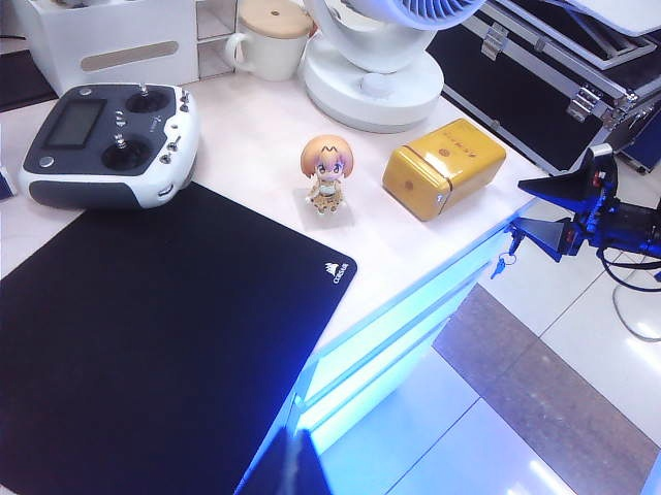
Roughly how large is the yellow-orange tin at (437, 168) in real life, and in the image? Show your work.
True size ≈ 14.8 cm
Edges: (393, 197), (489, 136)
Size in pixels = sqrt((489 - 393)^2 + (197 - 136)^2) = 114 px
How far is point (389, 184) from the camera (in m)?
0.578
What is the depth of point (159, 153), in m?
0.469
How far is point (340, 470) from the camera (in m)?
1.082
